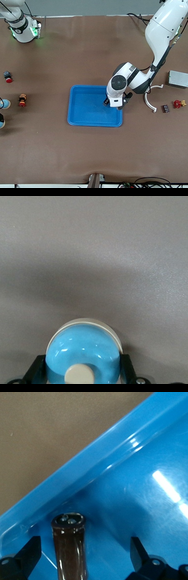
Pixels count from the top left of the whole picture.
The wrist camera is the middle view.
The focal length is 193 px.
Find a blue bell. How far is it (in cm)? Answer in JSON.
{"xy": [82, 367], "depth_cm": 12.5}
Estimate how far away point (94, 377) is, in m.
0.126
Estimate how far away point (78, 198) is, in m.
0.155
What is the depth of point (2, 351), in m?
0.169
